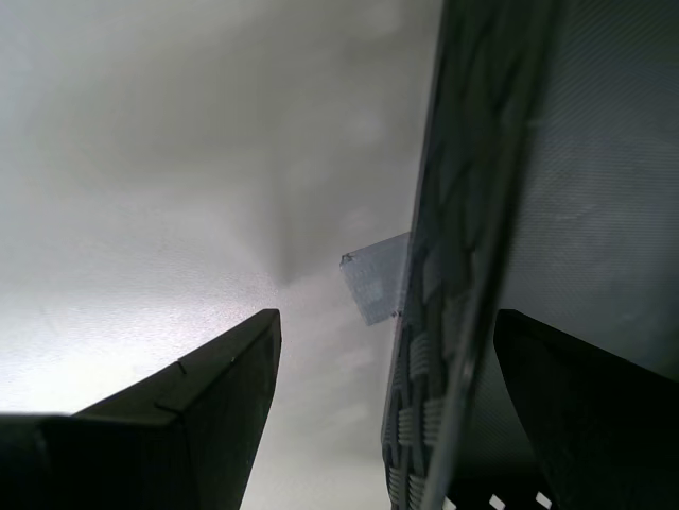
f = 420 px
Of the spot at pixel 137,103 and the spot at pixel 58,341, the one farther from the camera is the spot at pixel 58,341.
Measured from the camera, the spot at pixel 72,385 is 5 inches away.
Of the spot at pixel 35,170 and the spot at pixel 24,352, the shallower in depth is the spot at pixel 35,170.
